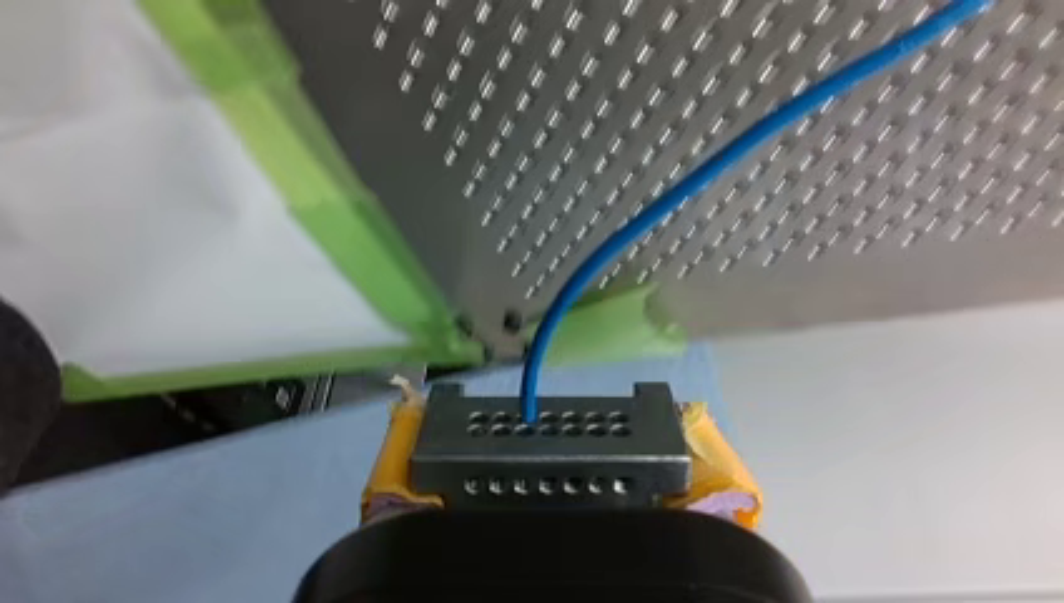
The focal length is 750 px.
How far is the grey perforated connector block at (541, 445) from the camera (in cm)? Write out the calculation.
Real size ≈ 3.9 cm
Edges: (417, 445), (683, 445)
Size in pixels = 683 - 417 = 266 px
Distance from the camera = focal length * real size / size in pixels = 750 * 3.9 / 266 = 11.0 cm
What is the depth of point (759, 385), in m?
0.569
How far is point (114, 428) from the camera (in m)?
0.814
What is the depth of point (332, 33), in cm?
27.3
